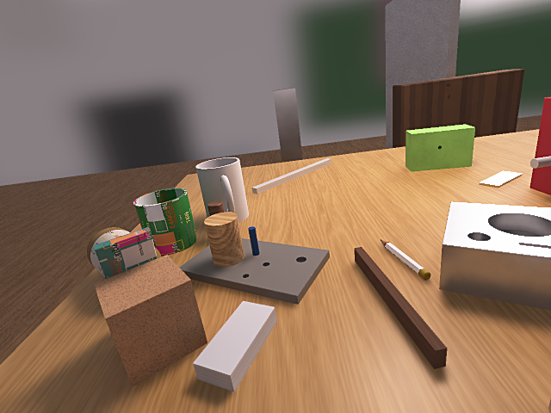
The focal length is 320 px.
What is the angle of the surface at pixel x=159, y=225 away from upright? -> 1 deg
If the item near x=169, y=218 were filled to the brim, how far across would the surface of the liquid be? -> 6.4cm
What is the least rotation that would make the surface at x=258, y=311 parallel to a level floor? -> 0 deg
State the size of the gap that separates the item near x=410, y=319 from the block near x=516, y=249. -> 4.5cm
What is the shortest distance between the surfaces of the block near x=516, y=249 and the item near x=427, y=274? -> 0.9cm
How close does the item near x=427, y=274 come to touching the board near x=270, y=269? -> 6.4cm
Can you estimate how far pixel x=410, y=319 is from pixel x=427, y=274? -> 7.9cm
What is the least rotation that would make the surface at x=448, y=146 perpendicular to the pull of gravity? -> 90 deg
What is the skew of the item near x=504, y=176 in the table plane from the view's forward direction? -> 60 deg
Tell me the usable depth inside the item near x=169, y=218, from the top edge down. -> 6.6cm
